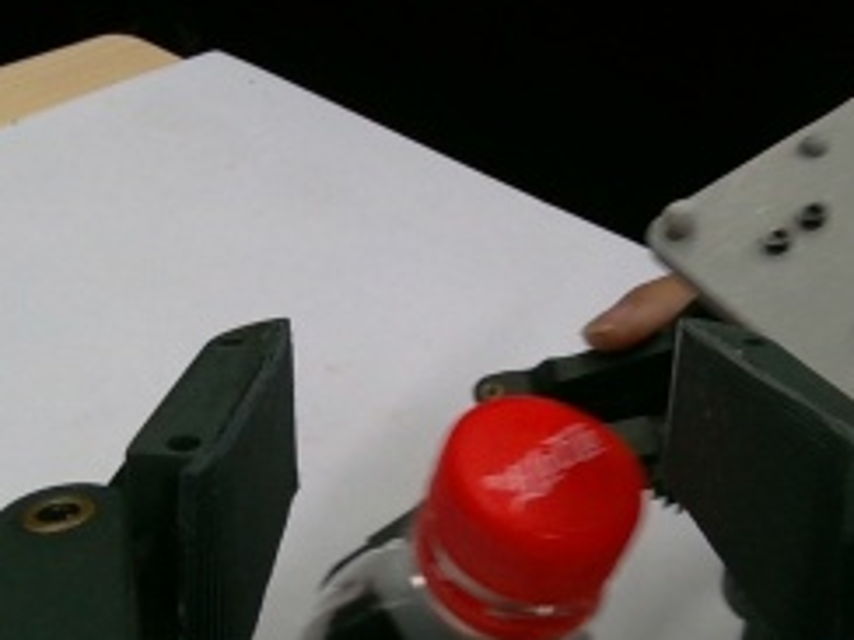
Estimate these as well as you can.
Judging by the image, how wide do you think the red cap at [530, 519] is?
1.1 inches
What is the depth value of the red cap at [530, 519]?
4.1 inches
